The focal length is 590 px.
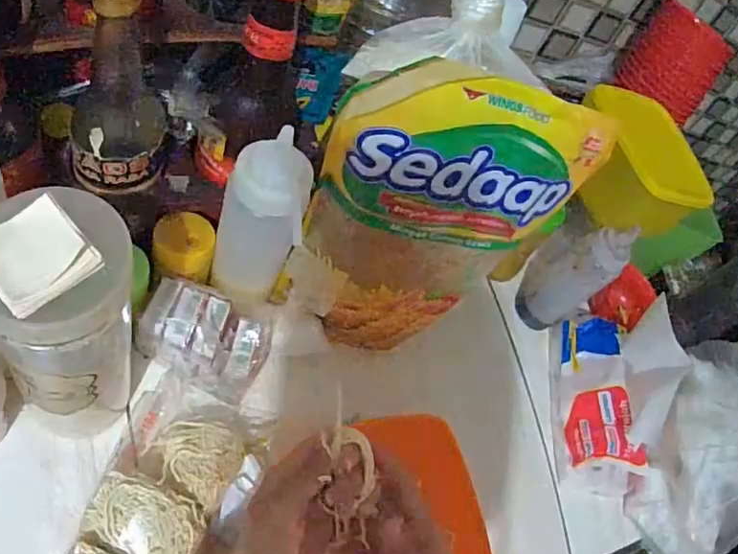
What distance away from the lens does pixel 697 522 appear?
52.5 cm

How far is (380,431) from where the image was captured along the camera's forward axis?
0.439m

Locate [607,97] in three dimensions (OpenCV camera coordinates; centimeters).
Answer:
(23.8, -17.9, 51.9)

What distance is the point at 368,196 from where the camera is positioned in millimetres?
399

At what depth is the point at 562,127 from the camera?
38.0cm

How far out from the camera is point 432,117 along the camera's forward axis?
353 millimetres

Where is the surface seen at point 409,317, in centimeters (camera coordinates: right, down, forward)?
(3.4, 3.3, 49.5)

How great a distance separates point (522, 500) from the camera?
1.801ft

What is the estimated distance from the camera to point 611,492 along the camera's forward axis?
583 mm

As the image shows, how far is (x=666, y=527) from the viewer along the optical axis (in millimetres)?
552

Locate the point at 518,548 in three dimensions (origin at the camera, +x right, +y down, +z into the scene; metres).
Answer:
(0.161, 0.251, 0.526)

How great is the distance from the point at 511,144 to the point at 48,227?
0.287 m

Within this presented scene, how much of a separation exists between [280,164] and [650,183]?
339mm

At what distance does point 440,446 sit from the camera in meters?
0.458
